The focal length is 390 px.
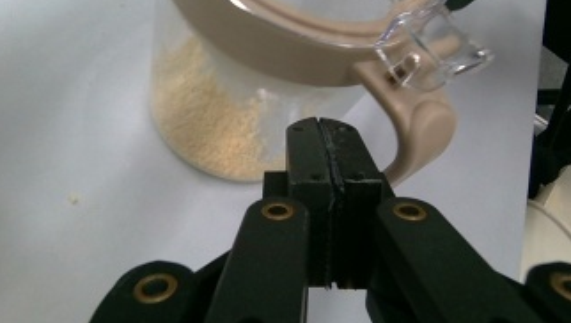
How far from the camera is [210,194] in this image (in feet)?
0.523

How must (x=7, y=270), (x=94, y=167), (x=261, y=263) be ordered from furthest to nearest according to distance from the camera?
(x=94, y=167) → (x=7, y=270) → (x=261, y=263)

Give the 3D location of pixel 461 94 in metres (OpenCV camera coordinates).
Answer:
(0.109, -0.041, 0.237)

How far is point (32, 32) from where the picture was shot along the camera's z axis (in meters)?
0.160

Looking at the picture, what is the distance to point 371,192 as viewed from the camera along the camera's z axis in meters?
0.081

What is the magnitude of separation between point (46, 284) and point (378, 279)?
4.38 inches

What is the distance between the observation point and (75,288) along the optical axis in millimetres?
130

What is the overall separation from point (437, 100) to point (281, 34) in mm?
43

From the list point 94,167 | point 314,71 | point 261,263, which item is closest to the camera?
point 261,263

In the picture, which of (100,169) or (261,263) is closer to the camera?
(261,263)

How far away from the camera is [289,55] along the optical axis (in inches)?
3.64

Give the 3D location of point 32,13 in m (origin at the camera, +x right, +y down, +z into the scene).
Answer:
(-0.111, -0.065, 0.164)

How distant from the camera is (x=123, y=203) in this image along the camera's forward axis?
0.146m

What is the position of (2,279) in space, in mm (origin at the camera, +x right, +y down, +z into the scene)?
(-92, 38, 124)

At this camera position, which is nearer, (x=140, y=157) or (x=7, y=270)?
(x=7, y=270)

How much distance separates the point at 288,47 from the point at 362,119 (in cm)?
11.9

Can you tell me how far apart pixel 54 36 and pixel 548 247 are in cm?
27.9

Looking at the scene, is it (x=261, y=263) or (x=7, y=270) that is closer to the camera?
(x=261, y=263)

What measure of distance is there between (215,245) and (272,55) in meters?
0.086

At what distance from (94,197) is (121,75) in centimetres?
5.6

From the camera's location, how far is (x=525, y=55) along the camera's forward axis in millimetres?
278

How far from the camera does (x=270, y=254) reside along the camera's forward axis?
6.2cm

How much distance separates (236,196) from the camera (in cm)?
16.2
